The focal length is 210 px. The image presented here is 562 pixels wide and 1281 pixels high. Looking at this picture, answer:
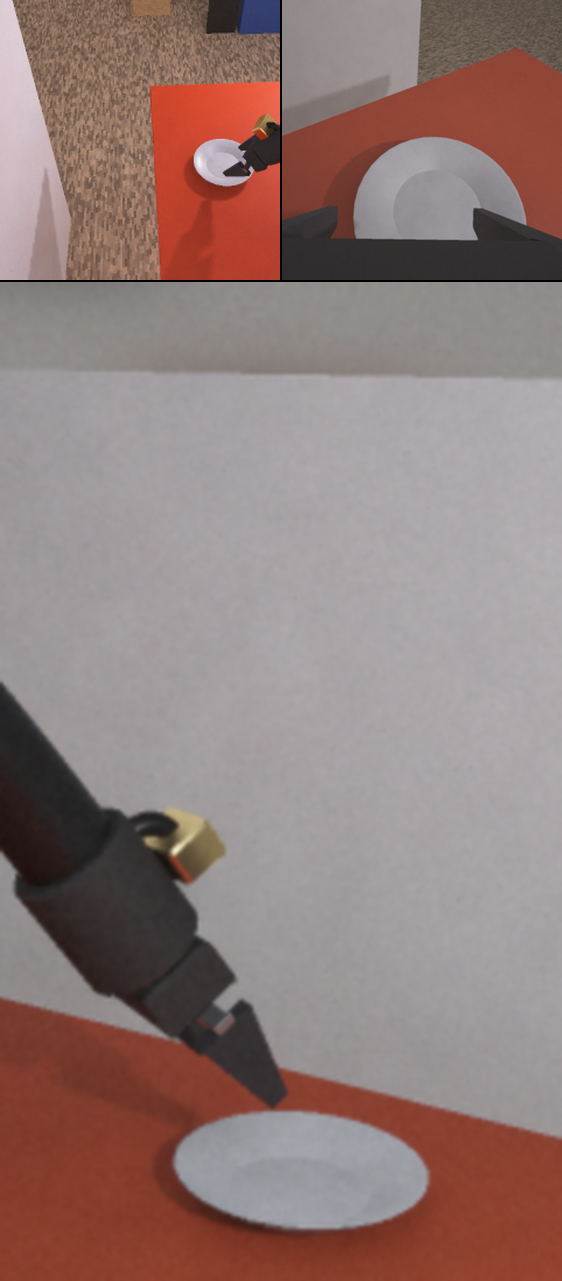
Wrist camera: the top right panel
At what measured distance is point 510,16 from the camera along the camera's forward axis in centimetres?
228.1

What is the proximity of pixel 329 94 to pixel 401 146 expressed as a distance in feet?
1.665

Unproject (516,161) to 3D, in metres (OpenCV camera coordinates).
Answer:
(0.106, 0.025, 0.240)

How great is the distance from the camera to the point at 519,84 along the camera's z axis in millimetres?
328

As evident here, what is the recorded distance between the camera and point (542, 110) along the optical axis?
0.295 m

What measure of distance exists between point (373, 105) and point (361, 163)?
3.54 inches

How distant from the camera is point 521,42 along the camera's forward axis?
1940mm

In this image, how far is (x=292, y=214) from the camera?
0.620ft

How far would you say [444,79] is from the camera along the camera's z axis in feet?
1.067

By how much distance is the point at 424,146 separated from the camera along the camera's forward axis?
0.225m

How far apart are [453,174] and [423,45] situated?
1.810 m

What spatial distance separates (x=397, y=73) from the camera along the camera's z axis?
2.378ft

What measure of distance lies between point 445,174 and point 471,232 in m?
0.060

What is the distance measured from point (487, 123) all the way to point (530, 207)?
11.0 cm

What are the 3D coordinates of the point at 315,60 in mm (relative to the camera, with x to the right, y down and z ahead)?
(-277, -207, 537)

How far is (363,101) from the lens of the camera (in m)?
0.724

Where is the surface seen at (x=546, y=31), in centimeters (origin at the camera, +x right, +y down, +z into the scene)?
(122.4, -107.6, 211.0)
